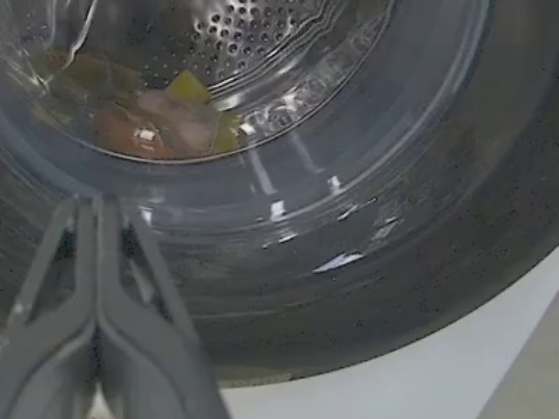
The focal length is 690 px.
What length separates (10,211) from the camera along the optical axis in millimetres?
411

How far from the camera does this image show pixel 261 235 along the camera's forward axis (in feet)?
1.537

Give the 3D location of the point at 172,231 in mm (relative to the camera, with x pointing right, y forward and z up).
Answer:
(-73, 466, -16)

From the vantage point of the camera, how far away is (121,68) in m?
0.435

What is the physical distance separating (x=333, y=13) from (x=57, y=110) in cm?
18.6

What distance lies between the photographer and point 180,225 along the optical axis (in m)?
0.469

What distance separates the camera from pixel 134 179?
46.5cm

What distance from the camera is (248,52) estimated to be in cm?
45.0

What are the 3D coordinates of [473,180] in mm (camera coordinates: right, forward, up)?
(111, 449, 18)

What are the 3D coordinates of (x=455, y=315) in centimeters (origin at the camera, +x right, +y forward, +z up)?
(10.8, 48.9, -6.8)

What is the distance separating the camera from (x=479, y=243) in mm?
467

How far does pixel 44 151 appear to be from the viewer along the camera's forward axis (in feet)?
1.419

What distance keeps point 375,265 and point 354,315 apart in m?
0.038

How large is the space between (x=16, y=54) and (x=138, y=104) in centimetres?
8.8

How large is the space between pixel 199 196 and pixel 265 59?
0.103m

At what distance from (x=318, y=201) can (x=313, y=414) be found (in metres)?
0.211

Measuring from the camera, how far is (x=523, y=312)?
0.573 meters

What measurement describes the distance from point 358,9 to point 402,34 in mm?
32
